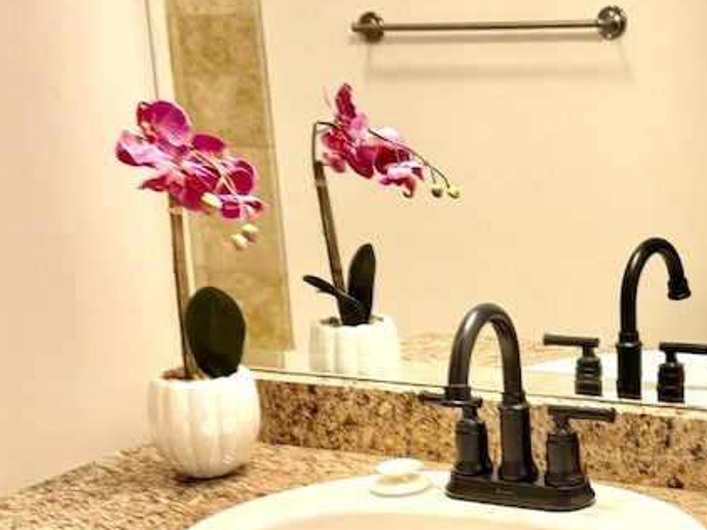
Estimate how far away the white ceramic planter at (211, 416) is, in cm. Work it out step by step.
Edge pixels: (201, 376), (201, 481)
True span ~ 10.4 cm
Apparent span = 481 - 376 = 105 px
Focal length ~ 1610 px
Depth = focal length * true span / apparent span = 1610 * 10.4 / 105 = 159.5 cm
